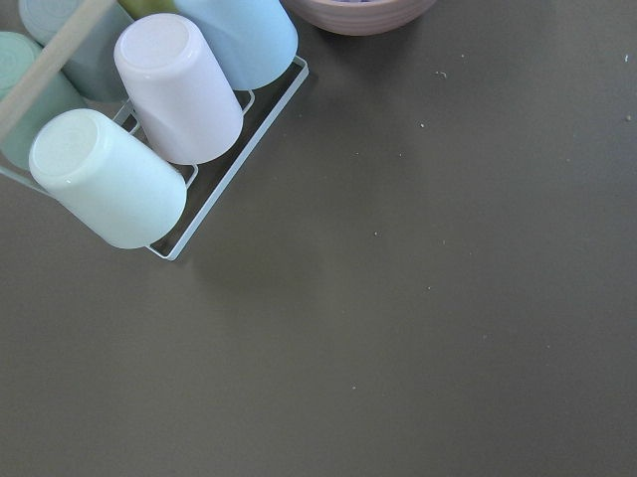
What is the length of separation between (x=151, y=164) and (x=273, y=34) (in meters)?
0.13

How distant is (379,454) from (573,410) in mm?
160

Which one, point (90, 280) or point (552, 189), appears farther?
point (90, 280)

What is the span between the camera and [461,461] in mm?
372

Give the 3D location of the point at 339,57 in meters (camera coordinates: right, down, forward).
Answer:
(0.020, -0.180, 0.453)

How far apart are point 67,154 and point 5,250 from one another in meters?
0.24

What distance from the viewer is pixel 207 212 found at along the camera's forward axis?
43.6cm

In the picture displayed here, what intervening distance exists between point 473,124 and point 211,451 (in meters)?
0.37

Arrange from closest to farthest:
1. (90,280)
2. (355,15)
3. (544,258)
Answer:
(355,15)
(544,258)
(90,280)

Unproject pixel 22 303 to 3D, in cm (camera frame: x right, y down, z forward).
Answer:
(-28.2, 5.9, 43.9)

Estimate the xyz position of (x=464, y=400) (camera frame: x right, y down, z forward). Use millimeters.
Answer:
(119, 131, 380)

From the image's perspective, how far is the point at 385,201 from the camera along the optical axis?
1.379ft

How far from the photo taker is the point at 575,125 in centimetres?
41.5

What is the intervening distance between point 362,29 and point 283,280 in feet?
0.75

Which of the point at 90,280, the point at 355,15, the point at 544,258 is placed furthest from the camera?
the point at 90,280

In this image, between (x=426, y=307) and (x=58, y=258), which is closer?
(x=426, y=307)

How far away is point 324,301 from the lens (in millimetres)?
408

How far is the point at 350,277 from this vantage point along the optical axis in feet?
1.34

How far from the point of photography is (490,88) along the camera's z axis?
430 mm

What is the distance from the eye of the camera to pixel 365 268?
0.41m

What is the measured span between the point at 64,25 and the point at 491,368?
0.40m

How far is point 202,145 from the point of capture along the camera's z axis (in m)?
0.34

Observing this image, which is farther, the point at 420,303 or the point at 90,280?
the point at 90,280
